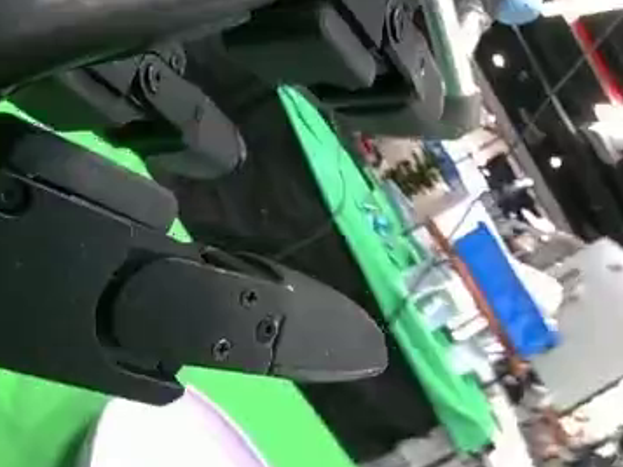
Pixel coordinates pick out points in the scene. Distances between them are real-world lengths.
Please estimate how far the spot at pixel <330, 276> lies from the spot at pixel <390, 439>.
0.287 metres
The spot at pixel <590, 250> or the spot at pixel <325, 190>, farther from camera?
The spot at pixel <590, 250>
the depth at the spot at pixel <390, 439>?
1.109 metres
